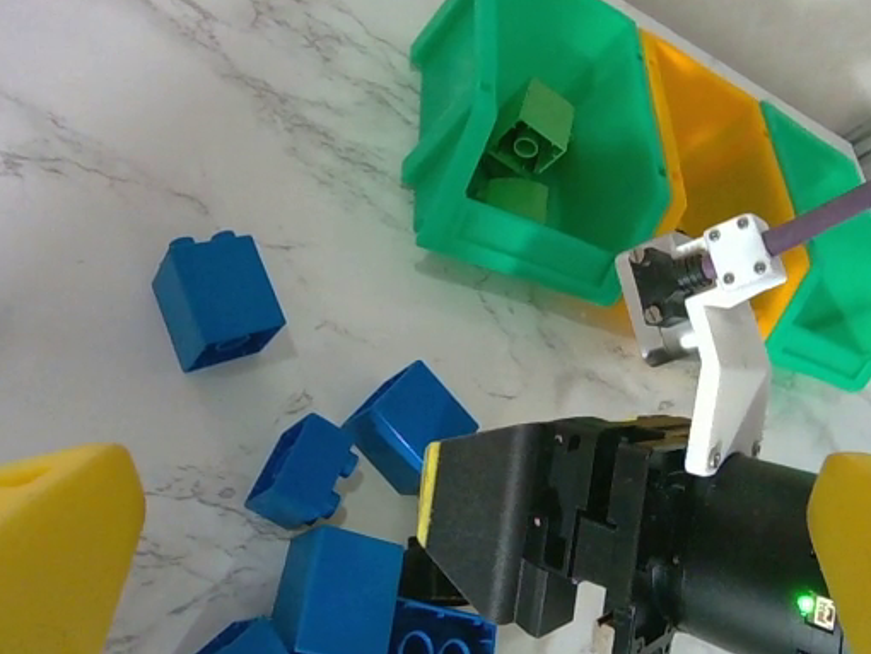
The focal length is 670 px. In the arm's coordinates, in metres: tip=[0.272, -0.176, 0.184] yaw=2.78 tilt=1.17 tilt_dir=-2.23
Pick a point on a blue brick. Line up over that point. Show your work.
Blue brick: at (210, 286)
Going straight down, the gripper lands at: (174, 596)
Error right in the image ≈ -0.017 m (measured in the arm's xy plane; from this camera angle, the point appears right of the landing spot)
Error up in the image ≈ 0.097 m
Image right, in the arm's axes = (cos(yaw), sin(yaw)) = (cos(2.78), sin(2.78)) = (-0.935, 0.354)
Image up, in the arm's axes = (-sin(yaw), cos(yaw)) = (-0.354, -0.935)
Move = error right * image right + error up * image up = -0.017 * (-0.935, 0.354) + 0.097 * (-0.354, -0.935) = (-0.018, -0.097) m
Goal = tip + move = (0.272, -0.176) + (-0.018, -0.097) = (0.254, -0.273) m
Distance to move = sqrt((-0.018)^2 + (-0.097)^2) = 0.099 m
Lined up before the move (within 0.02 m)? 0.099 >= 0.02, so no
